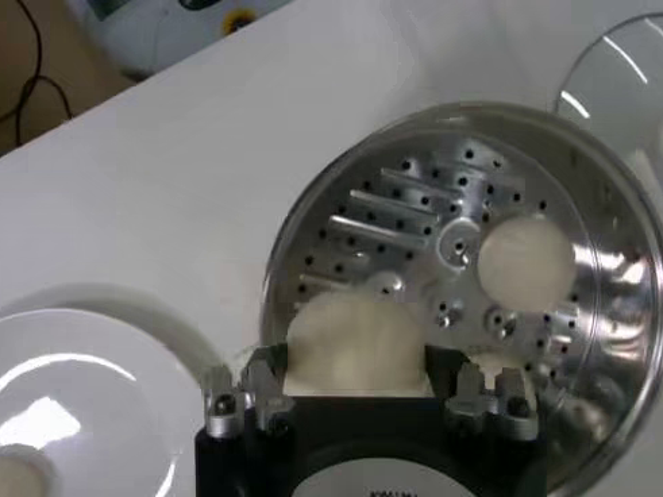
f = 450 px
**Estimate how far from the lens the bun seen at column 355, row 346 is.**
Approx. 22.6cm

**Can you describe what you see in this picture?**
My gripper is over a round metal steamer with pale buns in it on a white table, with a white plate to the left and part of a clear lid at the upper right.

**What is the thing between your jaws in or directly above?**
The round metal steamer

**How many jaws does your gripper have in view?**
Two

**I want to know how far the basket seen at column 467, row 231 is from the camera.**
Approx. 36.5cm

